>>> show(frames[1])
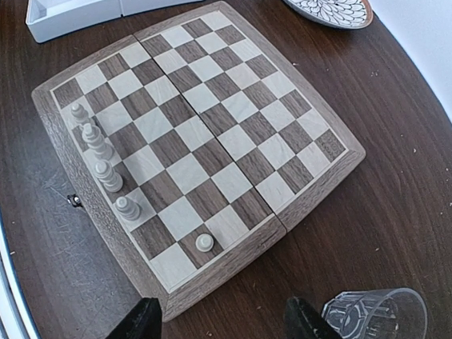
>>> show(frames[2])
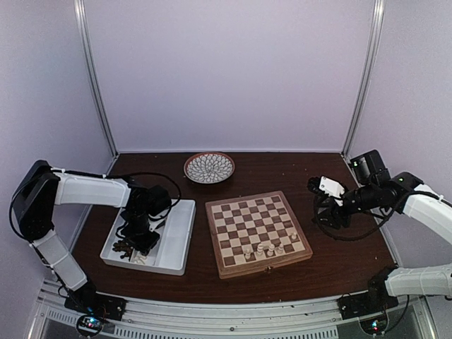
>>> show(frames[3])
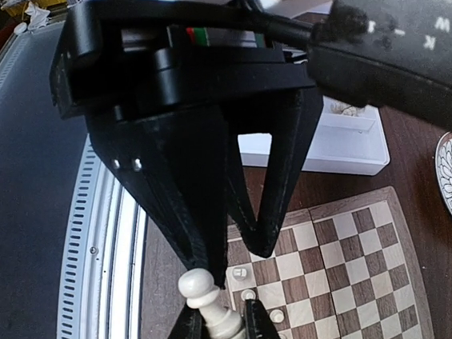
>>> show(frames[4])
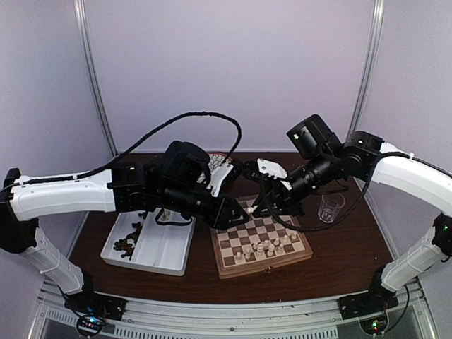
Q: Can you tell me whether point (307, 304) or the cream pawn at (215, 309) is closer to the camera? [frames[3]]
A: the cream pawn at (215, 309)
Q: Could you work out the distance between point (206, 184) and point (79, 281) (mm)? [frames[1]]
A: 159 mm
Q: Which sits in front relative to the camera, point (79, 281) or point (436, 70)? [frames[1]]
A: point (79, 281)
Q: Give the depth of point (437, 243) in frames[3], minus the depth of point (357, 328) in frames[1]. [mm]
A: 152 mm
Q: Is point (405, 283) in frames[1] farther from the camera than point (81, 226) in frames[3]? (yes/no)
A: no
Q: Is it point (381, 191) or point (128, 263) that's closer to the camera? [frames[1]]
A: point (128, 263)
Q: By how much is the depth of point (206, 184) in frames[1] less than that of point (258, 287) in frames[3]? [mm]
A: 52 mm
